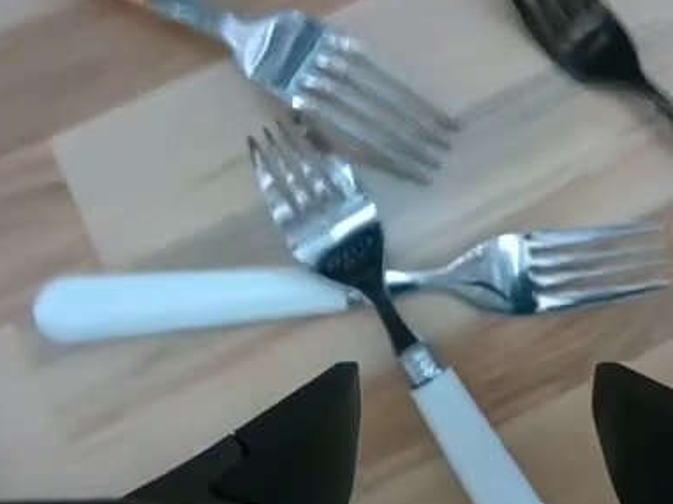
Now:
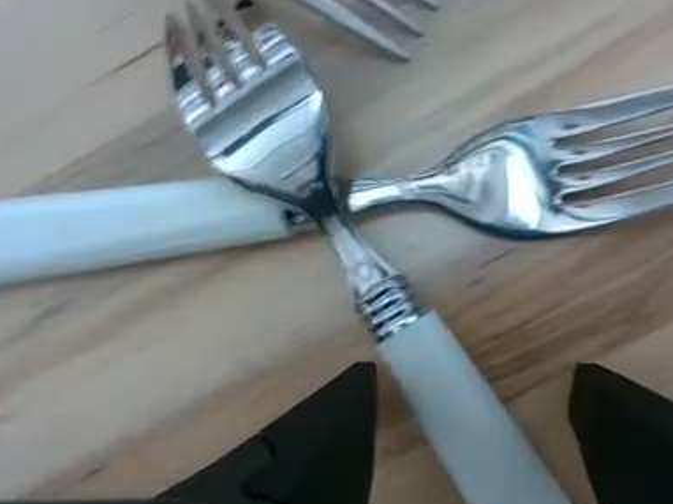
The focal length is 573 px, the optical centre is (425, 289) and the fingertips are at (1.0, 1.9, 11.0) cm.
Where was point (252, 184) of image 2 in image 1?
[323, 270]
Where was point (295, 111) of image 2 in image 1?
[356, 219]
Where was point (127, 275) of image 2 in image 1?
[215, 334]
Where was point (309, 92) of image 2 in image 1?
[366, 204]
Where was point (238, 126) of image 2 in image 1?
[314, 226]
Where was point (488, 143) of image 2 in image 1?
[487, 248]
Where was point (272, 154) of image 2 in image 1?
[337, 249]
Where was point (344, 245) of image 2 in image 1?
[389, 318]
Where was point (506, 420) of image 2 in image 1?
[498, 442]
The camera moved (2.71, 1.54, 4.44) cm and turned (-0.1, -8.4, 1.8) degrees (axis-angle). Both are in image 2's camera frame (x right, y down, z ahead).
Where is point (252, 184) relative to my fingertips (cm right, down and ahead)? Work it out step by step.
Match in image 1: (323, 270)
Lens distortion: small
Corrected for the turn = (323, 270) rotated by (0.1, 8.4, -1.8) degrees = (407, 271)
Parallax in x = 407 − 252 = 155 px
Pixels from centre = 407 − 425 = -18 px
Depth = (focal length × move right − pixels from centre × move ahead) ÷ parallax = (573 × 2.71 − (-18) × 4.44) ÷ 155 = (1552.83 − (-79.92)) ÷ 155 = 1632.75 ÷ 155 = 10.5 cm
Right of the camera = (x − centre x) × depth ÷ focal length = (252 − 425) × 10.5 ÷ 573 = -3.2 cm
Down from the camera = (y − centre y) × depth ÷ focal length = (184 − 289) × 10.5 ÷ 573 = -1.9 cm
Offset = (right, down, depth) − fingertips = (-3.2, -1.9, 10.5) − (1.0, 1.9, 11.0) = (-4.2, -3.8, -0.5) cm
Is that point where the fingertips would close? no
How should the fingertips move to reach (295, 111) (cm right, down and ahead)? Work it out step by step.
Match in image 1: (356, 219)
Lens distortion: small
Corrected for the turn = (356, 219) rotated by (0.1, 8.4, -1.8) degrees = (438, 219)
Parallax in x = 438 − 295 = 143 px
Pixels from centre = 438 − 425 = 13 px
Depth = (focal length × move right − pixels from centre × move ahead) ÷ parallax = (573 × 2.71 − 13 × 4.44) ÷ 143 = (1552.83 − 57.72) ÷ 143 = 1495.11 ÷ 143 = 10.5 cm
Right of the camera = (x − centre x) × depth ÷ focal length = (295 − 425) × 10.5 ÷ 573 = -2.4 cm
Down from the camera = (y − centre y) × depth ÷ focal length = (111 − 289) × 10.5 ÷ 573 = -3.3 cm
Offset = (right, down, depth) − fingertips = (-2.4, -3.3, 10.5) − (1.0, 1.9, 11.0) = (-3.4, -5.2, -0.5) cm
Is that point where the fingertips would close? no
